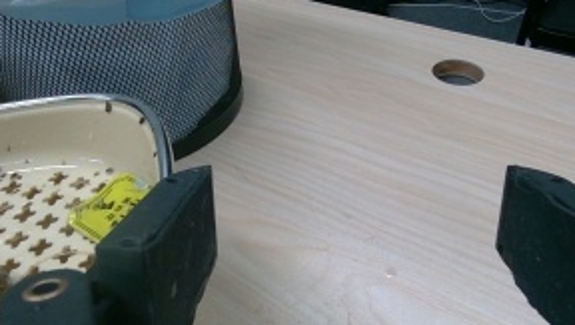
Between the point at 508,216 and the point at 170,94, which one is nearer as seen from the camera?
the point at 508,216

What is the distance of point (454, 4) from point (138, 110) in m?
2.169

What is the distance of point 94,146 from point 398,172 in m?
0.210

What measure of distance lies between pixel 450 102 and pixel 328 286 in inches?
8.56

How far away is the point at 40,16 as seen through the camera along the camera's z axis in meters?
0.236

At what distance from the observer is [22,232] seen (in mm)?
168

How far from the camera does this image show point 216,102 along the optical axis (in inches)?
14.44

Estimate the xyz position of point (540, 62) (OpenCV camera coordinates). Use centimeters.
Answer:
(25.6, -10.1, 42.0)

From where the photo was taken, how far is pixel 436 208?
291mm

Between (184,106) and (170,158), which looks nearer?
(170,158)

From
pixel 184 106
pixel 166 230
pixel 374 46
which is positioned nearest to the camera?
pixel 166 230

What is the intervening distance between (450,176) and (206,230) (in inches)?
10.16

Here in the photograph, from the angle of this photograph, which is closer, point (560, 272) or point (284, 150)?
point (560, 272)

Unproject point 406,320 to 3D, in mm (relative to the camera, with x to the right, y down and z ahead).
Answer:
(65, 86, 233)

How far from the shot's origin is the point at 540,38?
976 mm

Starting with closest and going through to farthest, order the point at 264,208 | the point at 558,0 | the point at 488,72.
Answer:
the point at 264,208 → the point at 488,72 → the point at 558,0

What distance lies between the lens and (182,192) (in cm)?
8.6

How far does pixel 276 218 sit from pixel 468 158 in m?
0.154

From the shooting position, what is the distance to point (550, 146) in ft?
1.068

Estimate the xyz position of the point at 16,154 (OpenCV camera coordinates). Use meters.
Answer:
(-0.116, -0.003, 0.194)

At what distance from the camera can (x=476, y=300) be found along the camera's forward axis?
23.7cm

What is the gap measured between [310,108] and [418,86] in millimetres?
107

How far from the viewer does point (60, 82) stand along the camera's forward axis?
0.972 ft
